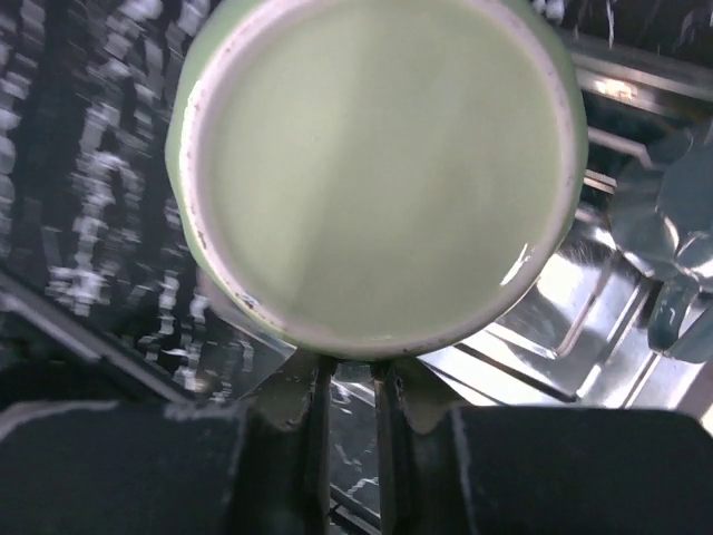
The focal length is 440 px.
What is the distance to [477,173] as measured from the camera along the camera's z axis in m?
0.076

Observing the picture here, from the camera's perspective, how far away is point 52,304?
0.430 meters

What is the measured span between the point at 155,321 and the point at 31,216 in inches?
6.99

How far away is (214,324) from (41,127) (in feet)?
0.842

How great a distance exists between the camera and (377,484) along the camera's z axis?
0.327 m

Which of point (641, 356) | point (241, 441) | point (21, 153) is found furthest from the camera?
point (21, 153)

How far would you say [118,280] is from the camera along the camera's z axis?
0.394m

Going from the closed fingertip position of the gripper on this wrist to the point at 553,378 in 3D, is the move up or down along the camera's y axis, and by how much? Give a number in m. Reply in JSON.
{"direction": "down", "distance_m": 0.047}

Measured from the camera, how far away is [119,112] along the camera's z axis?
1.217ft

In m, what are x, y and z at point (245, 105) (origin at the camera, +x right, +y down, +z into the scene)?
(-0.019, -0.028, 0.072)

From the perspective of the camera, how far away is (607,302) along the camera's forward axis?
0.846ft

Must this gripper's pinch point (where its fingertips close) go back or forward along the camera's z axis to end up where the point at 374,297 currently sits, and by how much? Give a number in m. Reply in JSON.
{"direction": "back", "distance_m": 0.064}

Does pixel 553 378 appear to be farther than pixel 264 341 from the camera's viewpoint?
No

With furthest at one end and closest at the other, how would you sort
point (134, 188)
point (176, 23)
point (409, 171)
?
1. point (134, 188)
2. point (176, 23)
3. point (409, 171)

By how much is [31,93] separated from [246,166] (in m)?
0.463

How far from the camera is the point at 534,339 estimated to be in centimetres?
27.5

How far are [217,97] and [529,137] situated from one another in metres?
0.052

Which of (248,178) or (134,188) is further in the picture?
(134,188)

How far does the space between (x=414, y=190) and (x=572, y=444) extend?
2.09 inches

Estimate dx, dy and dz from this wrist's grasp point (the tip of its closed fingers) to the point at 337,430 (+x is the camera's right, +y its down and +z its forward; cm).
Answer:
(-1.7, 10.2, 18.4)

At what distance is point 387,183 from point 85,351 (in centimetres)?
44.7

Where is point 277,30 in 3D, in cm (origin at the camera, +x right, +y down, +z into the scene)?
(-1.3, -3.7, 6.7)

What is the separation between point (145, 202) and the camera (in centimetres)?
37.3

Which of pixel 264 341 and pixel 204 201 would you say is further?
pixel 264 341

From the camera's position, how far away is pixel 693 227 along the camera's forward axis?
16.4 centimetres

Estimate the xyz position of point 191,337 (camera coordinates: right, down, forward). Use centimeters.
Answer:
(-14.5, 5.5, 37.2)

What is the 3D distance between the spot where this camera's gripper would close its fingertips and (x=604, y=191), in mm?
188
